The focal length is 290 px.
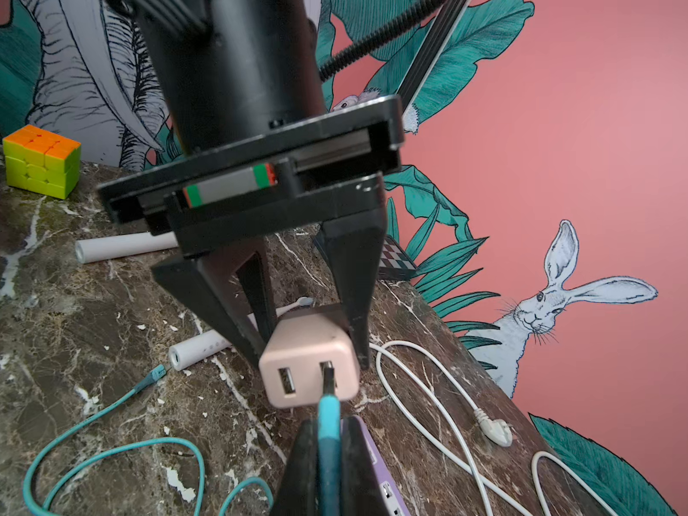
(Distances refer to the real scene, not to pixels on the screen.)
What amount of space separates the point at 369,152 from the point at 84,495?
0.928ft

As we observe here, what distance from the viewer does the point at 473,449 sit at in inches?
16.63

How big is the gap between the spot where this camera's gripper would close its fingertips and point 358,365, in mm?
39

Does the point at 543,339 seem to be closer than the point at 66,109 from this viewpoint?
No

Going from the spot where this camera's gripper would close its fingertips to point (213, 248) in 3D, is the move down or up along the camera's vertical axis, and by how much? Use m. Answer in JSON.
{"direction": "up", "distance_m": 0.056}

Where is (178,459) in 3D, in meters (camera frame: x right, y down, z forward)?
(-0.140, 0.158, 0.230)

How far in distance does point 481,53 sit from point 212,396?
79.6 cm

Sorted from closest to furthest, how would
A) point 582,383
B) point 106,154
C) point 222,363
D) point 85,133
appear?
point 222,363
point 85,133
point 106,154
point 582,383

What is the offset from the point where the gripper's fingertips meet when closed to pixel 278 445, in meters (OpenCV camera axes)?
(-0.060, 0.122, 0.188)

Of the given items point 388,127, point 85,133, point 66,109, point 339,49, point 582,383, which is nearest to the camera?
point 388,127

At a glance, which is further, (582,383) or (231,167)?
(582,383)

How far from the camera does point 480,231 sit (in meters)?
0.656

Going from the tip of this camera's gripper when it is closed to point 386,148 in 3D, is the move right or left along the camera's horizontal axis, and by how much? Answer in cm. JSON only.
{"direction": "right", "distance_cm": 1.9}

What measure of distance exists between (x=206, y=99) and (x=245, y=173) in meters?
0.024

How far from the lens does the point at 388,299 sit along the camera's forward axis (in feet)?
2.001

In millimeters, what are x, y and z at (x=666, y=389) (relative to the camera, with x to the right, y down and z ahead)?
(494, 189, 474)

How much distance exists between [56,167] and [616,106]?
2.751 ft

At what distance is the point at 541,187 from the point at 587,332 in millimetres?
258

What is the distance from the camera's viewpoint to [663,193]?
48.4 cm

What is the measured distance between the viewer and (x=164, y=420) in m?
0.244

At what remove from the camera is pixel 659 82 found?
1.609 ft

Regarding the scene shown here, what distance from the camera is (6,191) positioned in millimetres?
323

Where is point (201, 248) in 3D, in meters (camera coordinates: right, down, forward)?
(-0.048, -0.003, 0.093)

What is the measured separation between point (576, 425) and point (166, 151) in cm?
89.8

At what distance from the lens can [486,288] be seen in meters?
0.643

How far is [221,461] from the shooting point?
246mm

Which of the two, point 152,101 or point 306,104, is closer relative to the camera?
point 306,104
